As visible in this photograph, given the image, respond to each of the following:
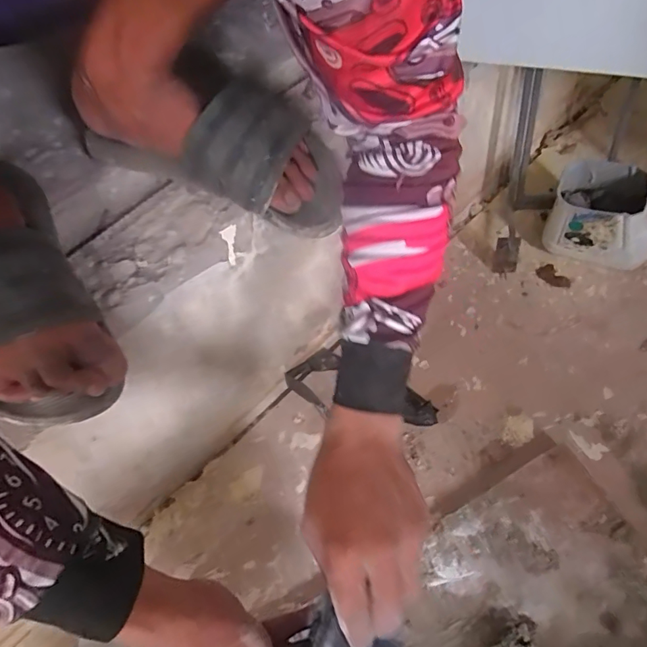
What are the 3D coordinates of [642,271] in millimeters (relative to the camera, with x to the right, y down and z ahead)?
(503, -82, 665)

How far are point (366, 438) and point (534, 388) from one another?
37.3 centimetres

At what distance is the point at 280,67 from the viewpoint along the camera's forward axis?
600 millimetres

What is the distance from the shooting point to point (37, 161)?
22.59 inches

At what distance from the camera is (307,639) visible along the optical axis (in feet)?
1.215

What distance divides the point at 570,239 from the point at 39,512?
2.210ft

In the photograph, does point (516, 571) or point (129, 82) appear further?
point (516, 571)

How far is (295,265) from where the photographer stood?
1.838ft

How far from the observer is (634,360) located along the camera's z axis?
593 mm

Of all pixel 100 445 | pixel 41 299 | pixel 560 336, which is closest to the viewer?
pixel 41 299

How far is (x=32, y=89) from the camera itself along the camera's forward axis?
67.7cm

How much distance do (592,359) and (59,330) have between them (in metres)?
0.618

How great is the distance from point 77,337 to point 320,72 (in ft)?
0.928

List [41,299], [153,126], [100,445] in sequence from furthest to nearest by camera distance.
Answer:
1. [100,445]
2. [153,126]
3. [41,299]

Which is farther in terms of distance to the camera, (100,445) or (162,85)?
(100,445)

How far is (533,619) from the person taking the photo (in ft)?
1.503

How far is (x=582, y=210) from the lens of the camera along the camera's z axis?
1.963 feet

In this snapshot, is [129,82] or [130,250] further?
[130,250]

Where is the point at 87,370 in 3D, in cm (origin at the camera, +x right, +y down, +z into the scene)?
(-18.7, 3.9, 41.4)

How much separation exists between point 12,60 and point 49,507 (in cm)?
68.3

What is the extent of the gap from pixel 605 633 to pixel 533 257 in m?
0.506

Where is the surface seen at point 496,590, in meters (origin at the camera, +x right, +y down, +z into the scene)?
(0.191, 0.291, 0.478)

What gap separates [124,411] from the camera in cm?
50.2
